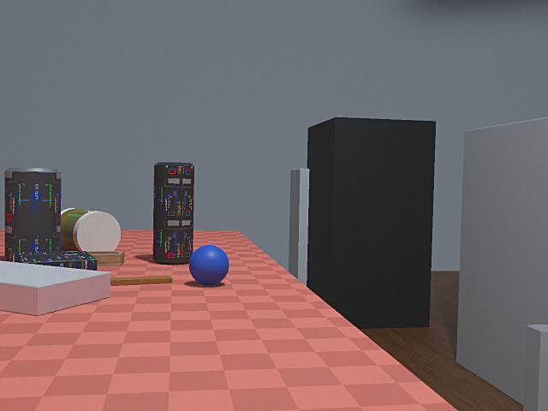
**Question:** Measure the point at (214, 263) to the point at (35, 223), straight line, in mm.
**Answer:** around 260 millimetres

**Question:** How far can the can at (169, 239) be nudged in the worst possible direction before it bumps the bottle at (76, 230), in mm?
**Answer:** around 74 millimetres

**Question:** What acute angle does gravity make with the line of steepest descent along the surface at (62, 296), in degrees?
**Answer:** around 0 degrees

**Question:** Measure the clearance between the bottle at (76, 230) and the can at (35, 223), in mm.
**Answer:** around 31 millimetres

